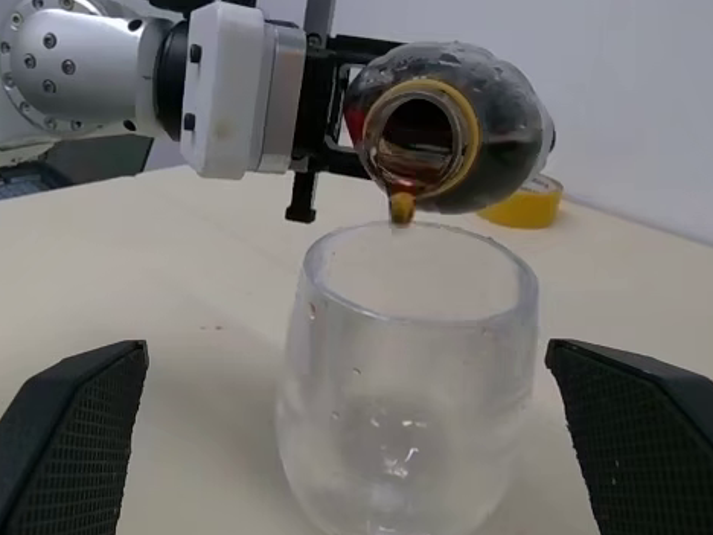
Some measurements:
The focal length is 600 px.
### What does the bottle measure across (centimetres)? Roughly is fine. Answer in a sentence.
It's about 5cm across.

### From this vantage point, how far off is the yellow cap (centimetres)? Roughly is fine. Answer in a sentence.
That's 62cm.

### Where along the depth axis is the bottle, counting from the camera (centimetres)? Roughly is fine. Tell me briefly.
Around 17cm.

